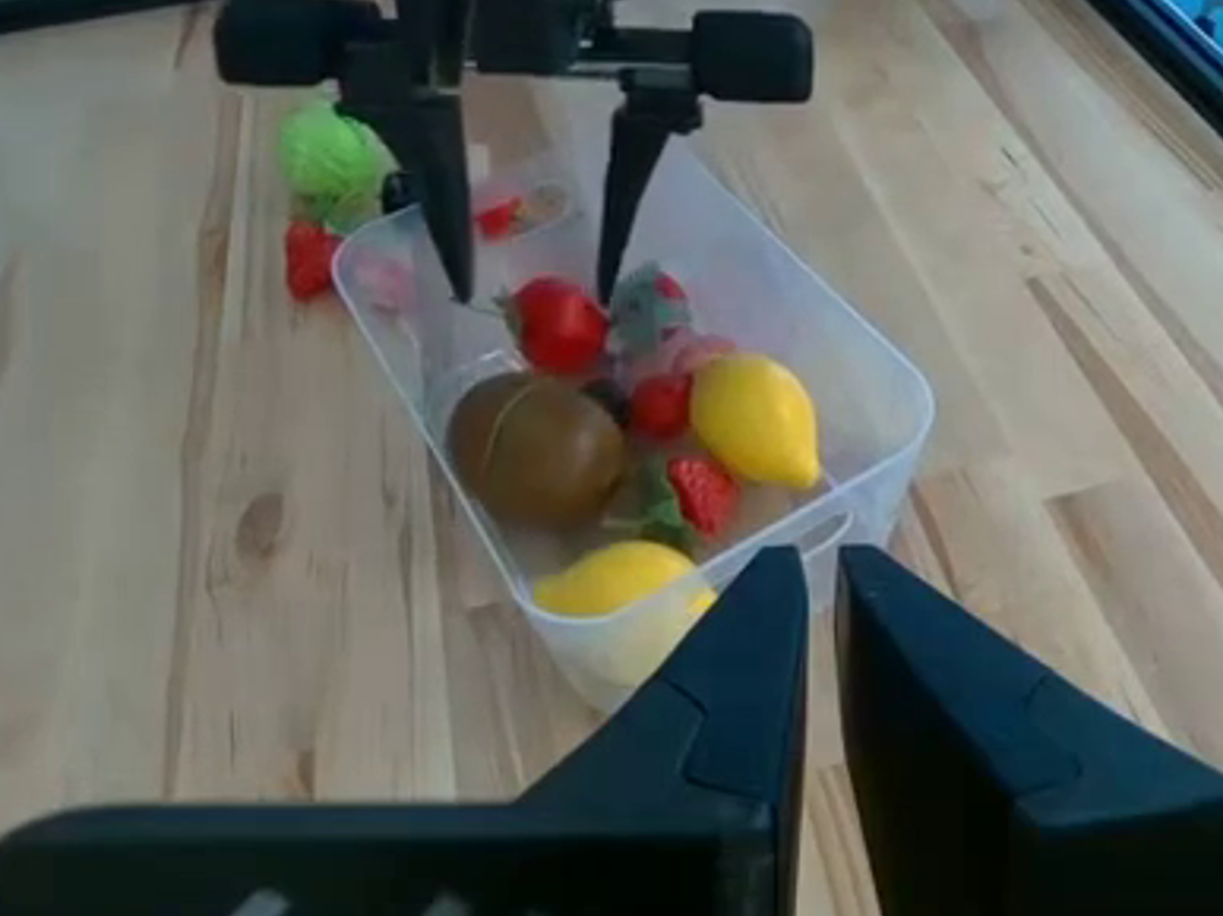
Query: If a bug swapped left and right in a detector, which object would it wrongly call the right one, the brown oval toy or the yellow lemon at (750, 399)?
Result: the brown oval toy
Query: So that the arms' paths don't cross, which object should the right-hand arm in the image handle, the brown oval toy or the yellow lemon?
Result: the yellow lemon
